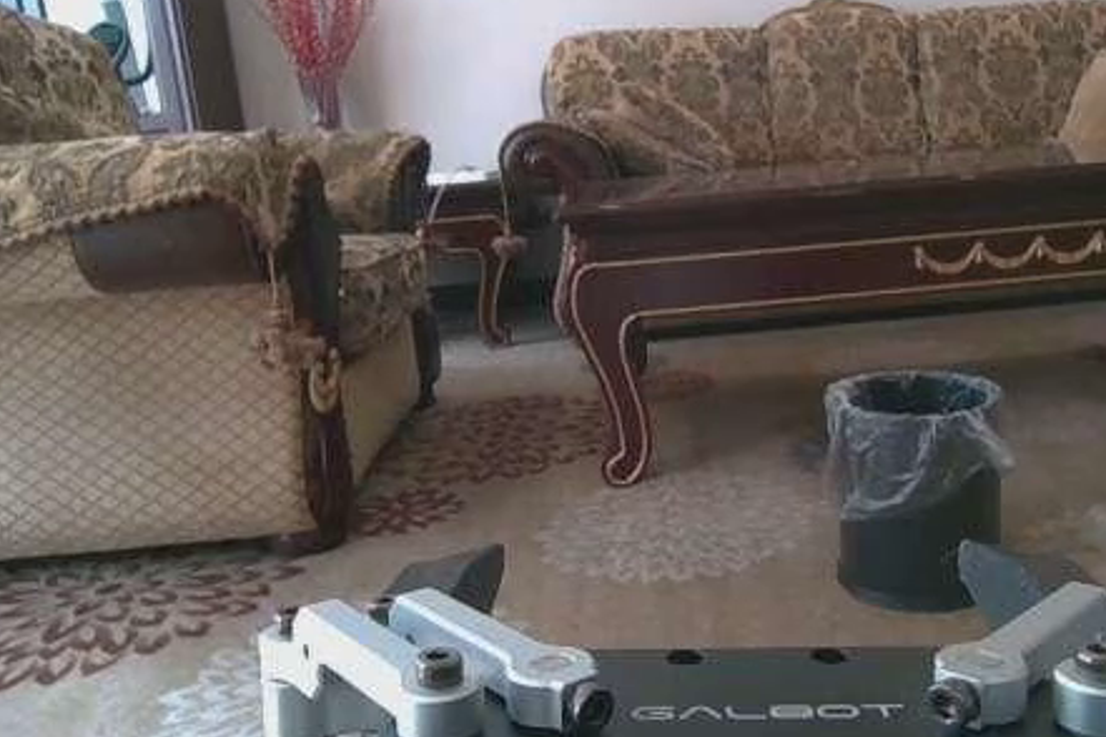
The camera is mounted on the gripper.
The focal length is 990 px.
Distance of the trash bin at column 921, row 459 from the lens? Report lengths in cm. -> Looks like 120.2 cm.
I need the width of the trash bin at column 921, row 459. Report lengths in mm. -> Maybe 203 mm.
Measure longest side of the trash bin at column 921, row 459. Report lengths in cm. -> It's about 33.7 cm long.
